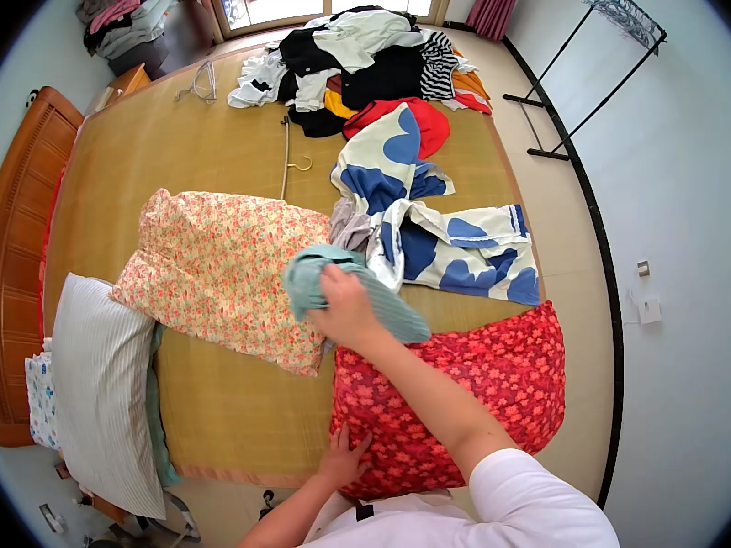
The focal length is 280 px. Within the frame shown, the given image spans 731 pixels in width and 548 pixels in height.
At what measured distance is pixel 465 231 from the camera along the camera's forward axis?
2.364 feet

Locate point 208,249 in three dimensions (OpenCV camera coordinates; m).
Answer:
(-0.391, -0.062, 0.622)

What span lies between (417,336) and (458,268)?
25.0 cm

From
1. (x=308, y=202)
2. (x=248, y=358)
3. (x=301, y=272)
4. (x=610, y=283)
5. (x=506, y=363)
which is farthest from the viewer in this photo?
(x=610, y=283)

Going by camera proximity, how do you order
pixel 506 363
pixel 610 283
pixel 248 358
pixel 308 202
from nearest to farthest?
pixel 506 363, pixel 248 358, pixel 308 202, pixel 610 283

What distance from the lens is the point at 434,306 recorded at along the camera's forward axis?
0.729 meters

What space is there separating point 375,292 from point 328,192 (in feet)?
1.364

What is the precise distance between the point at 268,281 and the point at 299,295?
29.3 cm

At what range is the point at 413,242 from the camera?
68.7 cm

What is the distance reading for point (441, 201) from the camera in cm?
76.7

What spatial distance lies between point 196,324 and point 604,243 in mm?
2180

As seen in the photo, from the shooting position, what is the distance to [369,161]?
2.331ft

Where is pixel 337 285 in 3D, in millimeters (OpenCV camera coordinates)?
(-36, 16, 367)

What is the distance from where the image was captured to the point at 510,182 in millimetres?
815

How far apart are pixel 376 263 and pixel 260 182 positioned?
0.472 metres

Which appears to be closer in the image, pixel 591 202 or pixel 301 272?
pixel 301 272

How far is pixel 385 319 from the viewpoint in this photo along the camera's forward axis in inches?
19.43

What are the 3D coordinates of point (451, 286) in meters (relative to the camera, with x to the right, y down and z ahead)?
(0.219, 0.031, 0.695)

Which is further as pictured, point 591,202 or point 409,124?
point 591,202

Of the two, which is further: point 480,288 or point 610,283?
point 610,283

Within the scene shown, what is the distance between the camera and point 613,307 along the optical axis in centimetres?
129.9

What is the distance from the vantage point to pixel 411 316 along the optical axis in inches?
20.17

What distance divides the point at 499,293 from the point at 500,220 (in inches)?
8.59
